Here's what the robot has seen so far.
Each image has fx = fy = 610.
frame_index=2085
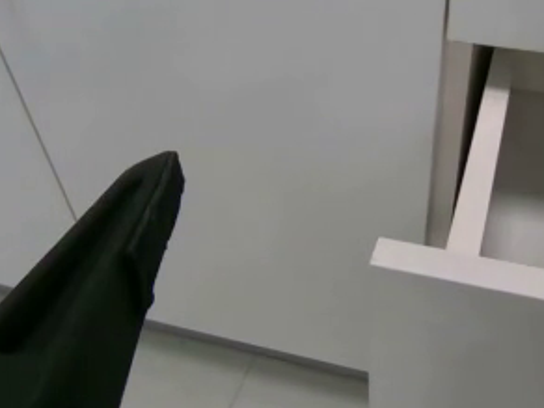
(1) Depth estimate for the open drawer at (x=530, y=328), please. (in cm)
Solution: 25.4 centimetres
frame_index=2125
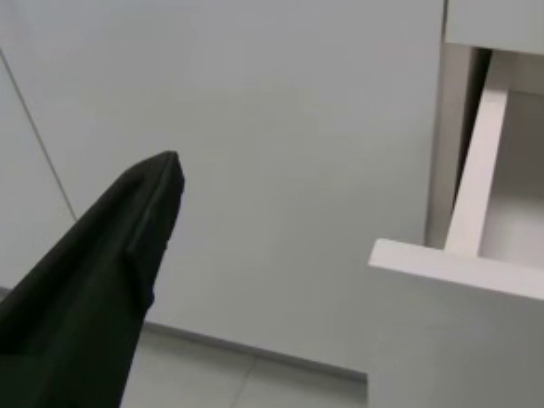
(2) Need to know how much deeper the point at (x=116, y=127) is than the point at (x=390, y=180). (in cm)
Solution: 8.2 centimetres
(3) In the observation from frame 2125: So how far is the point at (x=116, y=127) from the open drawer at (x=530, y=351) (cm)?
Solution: 42.9 centimetres
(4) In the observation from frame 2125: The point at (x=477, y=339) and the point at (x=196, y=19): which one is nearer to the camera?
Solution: the point at (x=477, y=339)
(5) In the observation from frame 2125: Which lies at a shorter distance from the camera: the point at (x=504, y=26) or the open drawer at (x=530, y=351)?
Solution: the open drawer at (x=530, y=351)
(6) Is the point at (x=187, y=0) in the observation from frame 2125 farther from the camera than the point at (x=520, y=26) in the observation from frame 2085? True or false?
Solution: true
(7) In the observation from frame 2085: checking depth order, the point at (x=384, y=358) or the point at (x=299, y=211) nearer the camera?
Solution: the point at (x=384, y=358)
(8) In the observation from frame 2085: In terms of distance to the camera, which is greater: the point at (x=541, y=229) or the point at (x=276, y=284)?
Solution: the point at (x=276, y=284)
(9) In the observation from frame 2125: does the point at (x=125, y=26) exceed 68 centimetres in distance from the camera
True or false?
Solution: false
